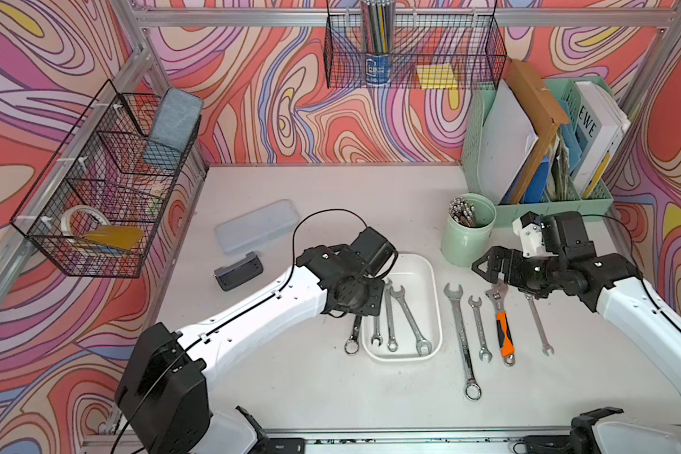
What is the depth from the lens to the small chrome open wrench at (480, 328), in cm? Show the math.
Physical size ≈ 13.5 cm
Opposite edges: (473, 296), (486, 359)
Size in the image = √((486 - 473)² + (359 - 296)²) = 64 px
Focal length ≈ 410 px
Distance from the camera = focal length × physical size / size in the image = 410 × 13.5 / 64 = 86.5 cm
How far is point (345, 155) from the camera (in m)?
1.242
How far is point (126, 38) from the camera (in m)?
0.913
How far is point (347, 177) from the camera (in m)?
1.259
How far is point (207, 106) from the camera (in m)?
1.104
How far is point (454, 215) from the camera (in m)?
0.900
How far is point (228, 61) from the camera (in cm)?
101.0
